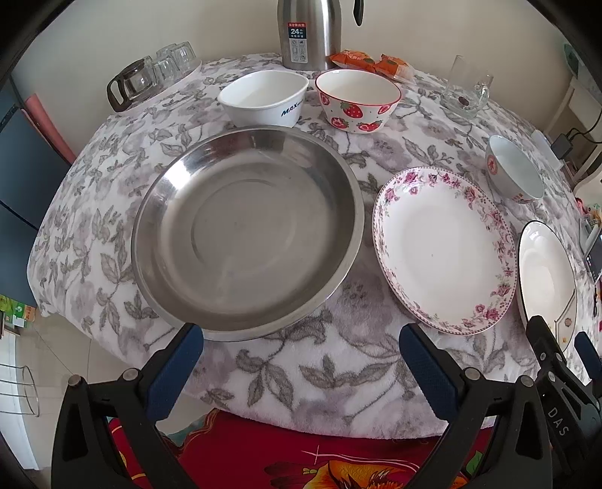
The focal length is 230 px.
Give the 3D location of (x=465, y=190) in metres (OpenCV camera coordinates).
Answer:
(0.194, -0.080, 0.211)

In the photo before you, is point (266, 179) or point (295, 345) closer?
point (295, 345)

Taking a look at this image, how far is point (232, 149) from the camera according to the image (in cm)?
25.0

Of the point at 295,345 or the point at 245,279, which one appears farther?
the point at 245,279

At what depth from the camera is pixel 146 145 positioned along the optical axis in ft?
0.97

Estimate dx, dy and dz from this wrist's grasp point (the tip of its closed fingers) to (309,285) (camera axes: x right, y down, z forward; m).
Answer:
(0.008, -0.012, 0.065)

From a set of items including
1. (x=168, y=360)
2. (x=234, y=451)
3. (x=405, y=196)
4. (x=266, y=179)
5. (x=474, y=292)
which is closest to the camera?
(x=168, y=360)

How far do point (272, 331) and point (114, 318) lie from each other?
197 millimetres

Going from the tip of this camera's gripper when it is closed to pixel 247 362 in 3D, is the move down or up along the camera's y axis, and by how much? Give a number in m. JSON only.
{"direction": "down", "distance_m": 0.054}

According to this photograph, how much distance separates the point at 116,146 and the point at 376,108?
0.47m

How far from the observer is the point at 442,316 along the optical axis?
0.574ft

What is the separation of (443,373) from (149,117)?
0.57 meters

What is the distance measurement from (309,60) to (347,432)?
566 mm

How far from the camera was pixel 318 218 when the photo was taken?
0.23 m

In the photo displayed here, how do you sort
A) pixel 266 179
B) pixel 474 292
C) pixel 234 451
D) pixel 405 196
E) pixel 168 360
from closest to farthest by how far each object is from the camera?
pixel 168 360 < pixel 234 451 < pixel 474 292 < pixel 405 196 < pixel 266 179

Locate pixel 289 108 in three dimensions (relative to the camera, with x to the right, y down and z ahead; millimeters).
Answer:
(-13, -179, 234)

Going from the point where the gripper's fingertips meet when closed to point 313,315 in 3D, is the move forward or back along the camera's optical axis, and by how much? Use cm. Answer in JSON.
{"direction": "forward", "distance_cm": 6.2}

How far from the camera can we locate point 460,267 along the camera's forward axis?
195 mm

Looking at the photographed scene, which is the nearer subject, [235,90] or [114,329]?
[114,329]

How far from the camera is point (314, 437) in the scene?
15.3cm

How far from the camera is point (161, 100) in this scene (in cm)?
36.2

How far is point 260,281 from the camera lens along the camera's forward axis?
20.6 cm

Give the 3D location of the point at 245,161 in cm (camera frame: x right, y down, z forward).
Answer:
(-6.6, -11.8, 26.0)

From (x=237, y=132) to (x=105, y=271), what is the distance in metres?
0.24

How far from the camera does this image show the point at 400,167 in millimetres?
246

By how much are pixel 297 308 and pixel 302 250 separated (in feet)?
0.21

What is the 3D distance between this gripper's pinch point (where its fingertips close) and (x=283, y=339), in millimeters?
67
